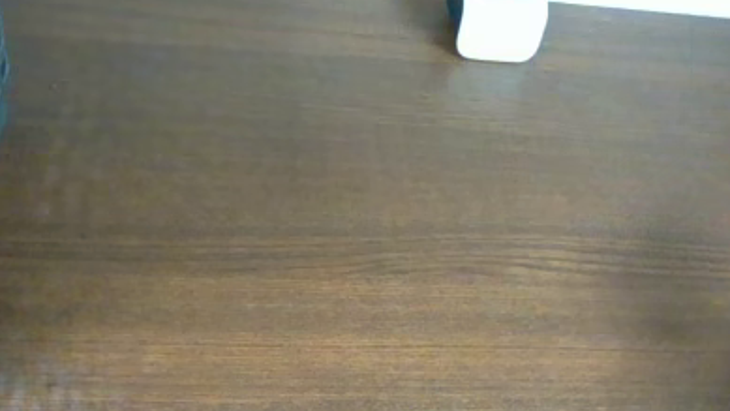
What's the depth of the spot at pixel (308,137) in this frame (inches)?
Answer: 21.5
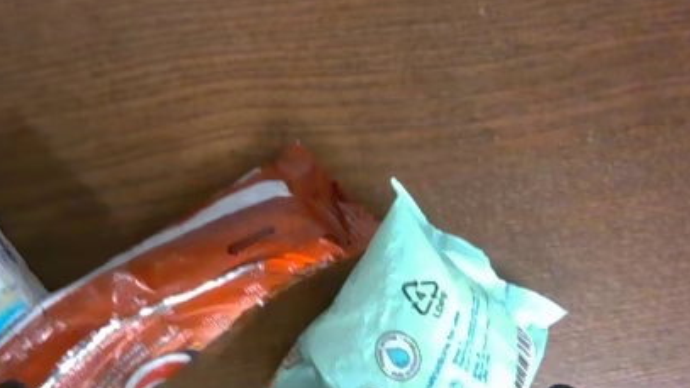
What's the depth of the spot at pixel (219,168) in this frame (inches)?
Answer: 7.5
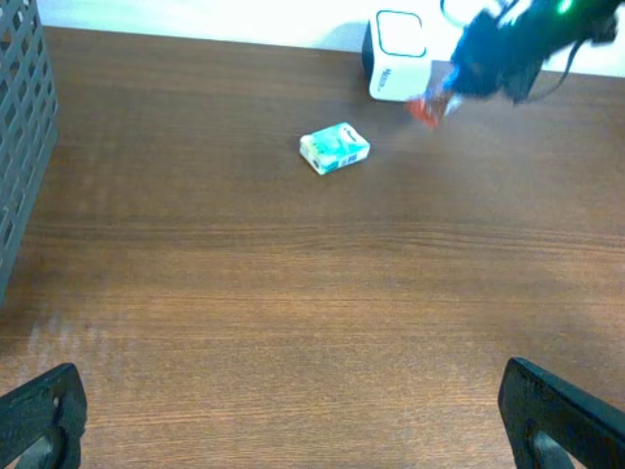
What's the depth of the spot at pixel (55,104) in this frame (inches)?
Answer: 18.0
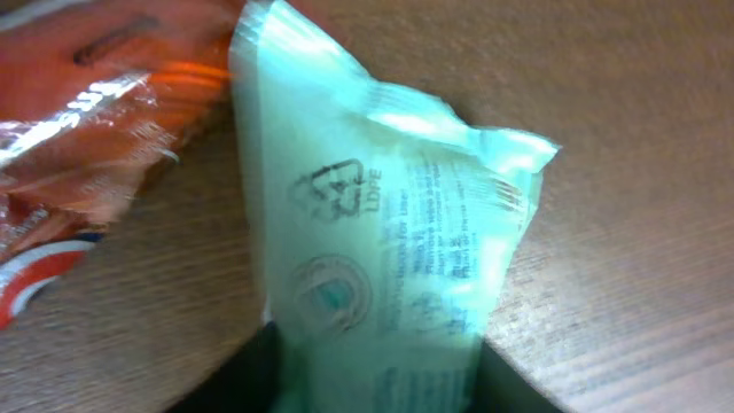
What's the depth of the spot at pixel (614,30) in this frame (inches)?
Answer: 5.1
